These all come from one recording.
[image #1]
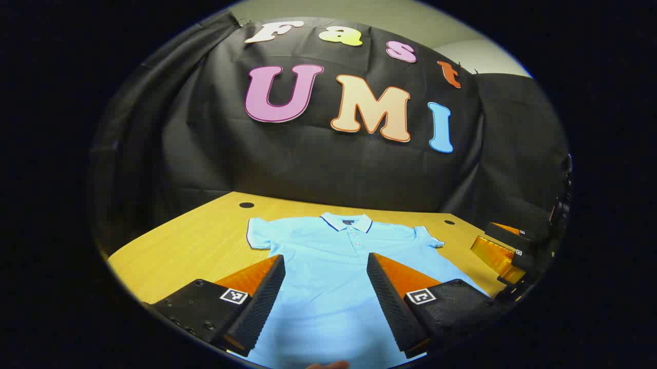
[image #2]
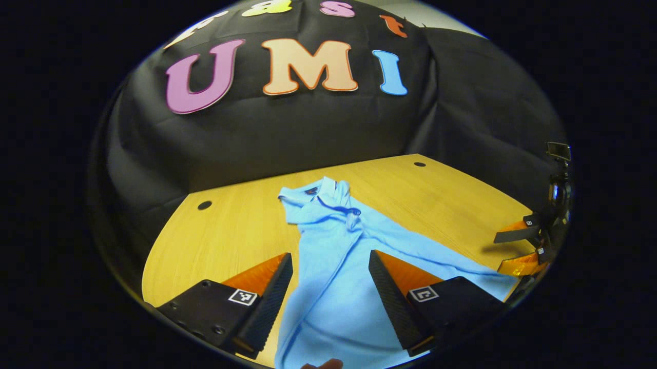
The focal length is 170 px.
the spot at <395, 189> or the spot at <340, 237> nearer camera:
the spot at <340, 237>
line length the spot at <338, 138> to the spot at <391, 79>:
374 mm
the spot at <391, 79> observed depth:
484 mm
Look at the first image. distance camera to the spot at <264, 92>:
489 mm
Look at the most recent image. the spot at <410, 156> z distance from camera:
686 mm
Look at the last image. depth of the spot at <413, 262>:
212 mm
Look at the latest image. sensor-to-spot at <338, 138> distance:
561 mm
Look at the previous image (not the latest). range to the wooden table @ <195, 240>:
239 mm
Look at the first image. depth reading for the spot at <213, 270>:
186 mm
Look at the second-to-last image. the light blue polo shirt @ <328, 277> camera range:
237 mm
